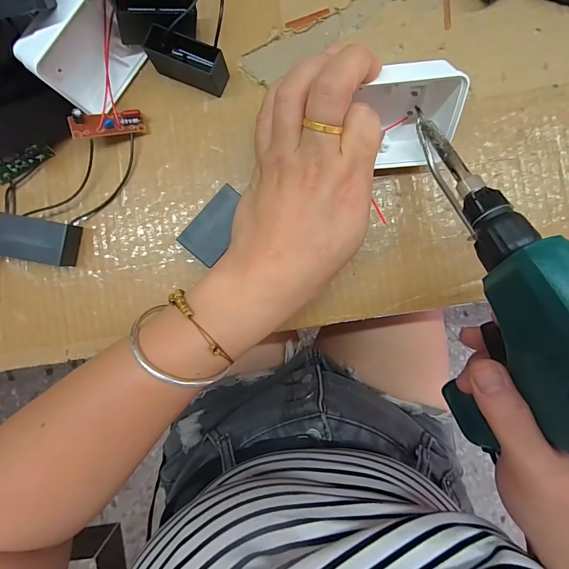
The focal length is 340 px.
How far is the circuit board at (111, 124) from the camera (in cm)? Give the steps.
Edge pixels: (69, 127), (145, 122)
Actual span ≈ 4.9 cm
Span in the image = √((145 − 69)² + (127 − 122)²) = 76 px
Distance = focal length × actual span ÷ span in the image = 340 × 4.9 ÷ 76 = 21.9 cm
